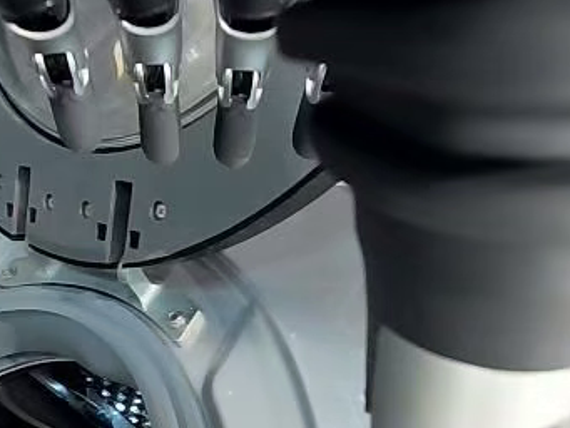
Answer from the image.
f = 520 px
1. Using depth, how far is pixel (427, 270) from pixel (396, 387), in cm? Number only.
2.2
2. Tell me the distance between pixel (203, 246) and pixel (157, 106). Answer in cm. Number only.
10.0
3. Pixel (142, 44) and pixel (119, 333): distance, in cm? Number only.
18.3
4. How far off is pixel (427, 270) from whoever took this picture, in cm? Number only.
6.5
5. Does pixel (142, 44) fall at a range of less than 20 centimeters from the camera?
Yep
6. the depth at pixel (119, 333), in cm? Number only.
28.4
